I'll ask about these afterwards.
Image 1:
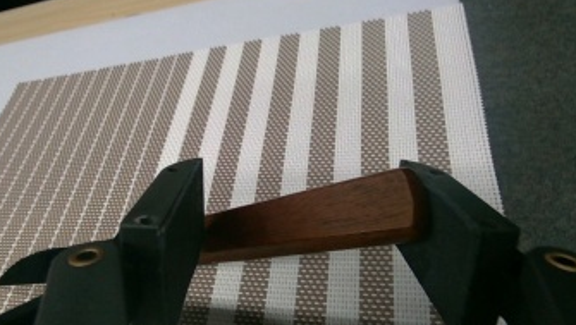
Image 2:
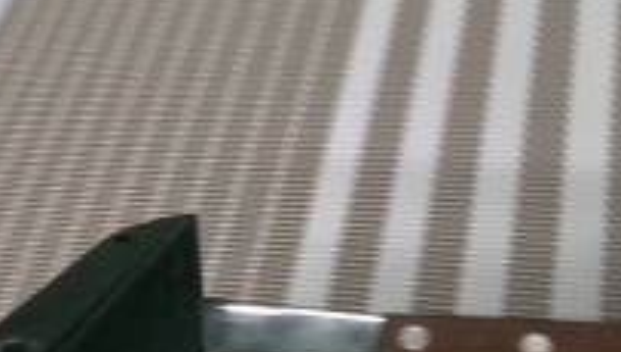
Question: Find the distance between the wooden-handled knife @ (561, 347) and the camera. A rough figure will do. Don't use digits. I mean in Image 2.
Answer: thirteen centimetres

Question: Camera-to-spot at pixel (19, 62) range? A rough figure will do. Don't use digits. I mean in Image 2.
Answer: twenty-six centimetres

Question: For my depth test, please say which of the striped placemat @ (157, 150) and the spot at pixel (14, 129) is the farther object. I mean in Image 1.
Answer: the spot at pixel (14, 129)

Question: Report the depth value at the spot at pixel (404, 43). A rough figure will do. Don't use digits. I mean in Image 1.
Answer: nineteen centimetres

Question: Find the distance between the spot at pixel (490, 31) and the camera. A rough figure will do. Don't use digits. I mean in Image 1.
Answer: one hundred ten centimetres

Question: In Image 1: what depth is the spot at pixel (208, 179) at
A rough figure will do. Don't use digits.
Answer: eighteen centimetres

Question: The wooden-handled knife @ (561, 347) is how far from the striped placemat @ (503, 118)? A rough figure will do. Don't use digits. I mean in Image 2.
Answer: seven centimetres

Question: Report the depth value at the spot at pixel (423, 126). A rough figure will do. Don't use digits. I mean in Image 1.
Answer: sixteen centimetres

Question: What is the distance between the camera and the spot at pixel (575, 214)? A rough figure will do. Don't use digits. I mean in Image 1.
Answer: eighty centimetres

